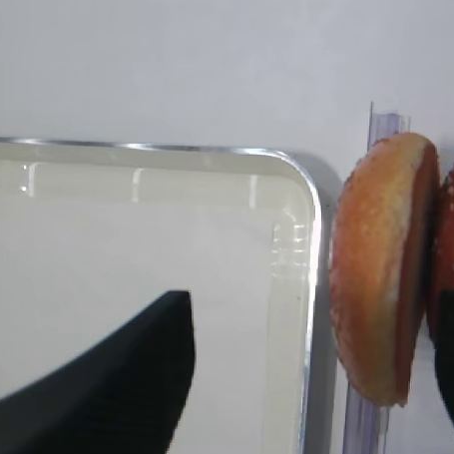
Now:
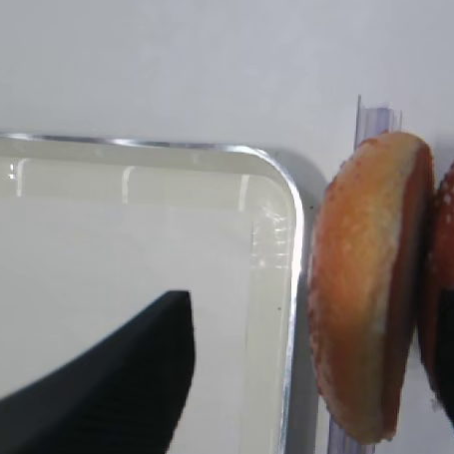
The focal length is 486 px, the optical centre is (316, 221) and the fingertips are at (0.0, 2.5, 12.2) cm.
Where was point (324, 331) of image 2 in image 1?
[344, 302]
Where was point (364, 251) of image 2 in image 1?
[379, 231]
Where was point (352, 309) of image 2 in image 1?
[369, 281]
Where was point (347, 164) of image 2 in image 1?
[363, 160]
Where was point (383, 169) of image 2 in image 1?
[395, 162]
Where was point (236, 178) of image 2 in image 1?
[248, 177]
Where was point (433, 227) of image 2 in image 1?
[439, 215]
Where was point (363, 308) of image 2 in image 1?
[379, 280]
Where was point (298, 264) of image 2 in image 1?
[316, 258]
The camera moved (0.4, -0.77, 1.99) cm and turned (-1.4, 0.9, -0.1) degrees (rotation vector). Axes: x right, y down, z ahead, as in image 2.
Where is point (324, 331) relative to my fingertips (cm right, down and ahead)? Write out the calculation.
Same point in image 1: (344, 302)
Lens distortion: small
Corrected for the turn = (344, 302) rotated by (1.4, -0.9, 0.1) degrees = (336, 290)
Parallax in y = 290 - 331 = -41 px
Pixels from centre = 290 - 221 = 69 px
Depth = (focal length * move down - pixels from centre * move ahead) / parallax = (486 * (-0.77) - 69 * 1.99) / (-41) = (-374.22 - 137.31) / (-41) = -511.53 / (-41) = 12.5 cm
Right of the camera = (x - centre x) * depth / focal length = (324 - 316) * 12.5 / 486 = 0.2 cm
Down from the camera = (y - centre y) * depth / focal length = (331 - 221) * 12.5 / 486 = 2.8 cm
Offset = (right, down, depth) - fingertips = (0.2, 2.8, 12.5) - (0.0, 2.5, 12.2) = (0.2, 0.3, 0.3) cm
Between the fingers? yes
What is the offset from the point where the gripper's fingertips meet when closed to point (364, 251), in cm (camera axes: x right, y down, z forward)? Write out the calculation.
Same point in image 1: (379, 231)
Lens distortion: small
Corrected for the turn = (379, 231) rotated by (1.4, -0.9, 0.1) degrees = (371, 219)
Parallax in y = 219 - 251 = -32 px
Pixels from centre = 219 - 221 = -2 px
Depth = (focal length * move down - pixels from centre * move ahead) / parallax = (486 * (-0.77) - (-2) * 1.99) / (-32) = (-374.22 - (-3.98)) / (-32) = -370.24 / (-32) = 11.6 cm
Right of the camera = (x - centre x) * depth / focal length = (364 - 316) * 11.6 / 486 = 1.1 cm
Down from the camera = (y - centre y) * depth / focal length = (251 - 221) * 11.6 / 486 = 0.7 cm
Offset = (right, down, depth) - fingertips = (1.1, 0.7, 11.6) - (0.0, 2.5, 12.2) = (1.1, -1.8, -0.6) cm
Between the fingers? no
